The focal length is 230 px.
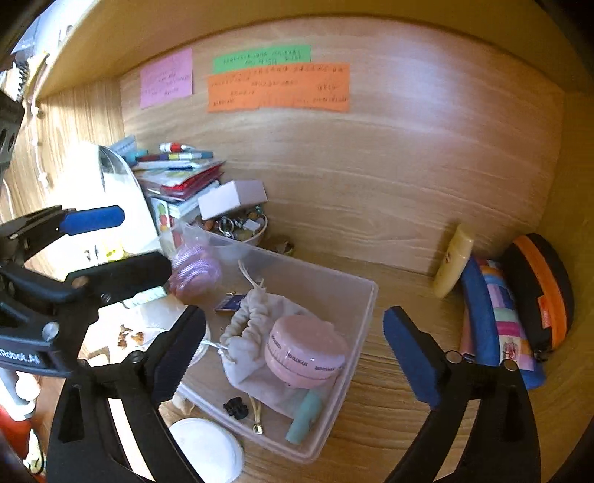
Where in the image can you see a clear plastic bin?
(371,293)

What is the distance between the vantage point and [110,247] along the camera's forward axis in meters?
0.326

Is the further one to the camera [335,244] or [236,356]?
[335,244]

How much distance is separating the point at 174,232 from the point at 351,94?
0.283 metres

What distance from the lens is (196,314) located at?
0.096m

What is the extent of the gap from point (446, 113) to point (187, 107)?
1.237ft

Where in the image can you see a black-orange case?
(542, 290)

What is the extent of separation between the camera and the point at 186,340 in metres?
0.083

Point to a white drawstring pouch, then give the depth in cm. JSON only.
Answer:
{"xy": [252, 327], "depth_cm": 18.0}

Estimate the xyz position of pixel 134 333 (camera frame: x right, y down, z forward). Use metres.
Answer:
(-0.128, 0.070, 0.143)

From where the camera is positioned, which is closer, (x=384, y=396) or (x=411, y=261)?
(x=384, y=396)

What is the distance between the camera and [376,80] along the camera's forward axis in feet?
0.667

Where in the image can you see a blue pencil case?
[498, 316]

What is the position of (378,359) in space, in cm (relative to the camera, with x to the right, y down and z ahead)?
(9.0, 12.1, 21.2)

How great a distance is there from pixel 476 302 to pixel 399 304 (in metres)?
0.106

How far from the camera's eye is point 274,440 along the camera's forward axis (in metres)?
0.144

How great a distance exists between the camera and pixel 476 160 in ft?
0.669

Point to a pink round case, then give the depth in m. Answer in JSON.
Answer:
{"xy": [304, 349], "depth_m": 0.139}

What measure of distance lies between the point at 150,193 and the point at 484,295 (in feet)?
1.449

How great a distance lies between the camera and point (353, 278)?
0.208 metres

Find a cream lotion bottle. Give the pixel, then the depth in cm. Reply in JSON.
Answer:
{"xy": [452, 260], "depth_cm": 24.2}

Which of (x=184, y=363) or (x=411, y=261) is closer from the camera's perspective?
(x=184, y=363)

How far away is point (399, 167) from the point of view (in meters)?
0.254
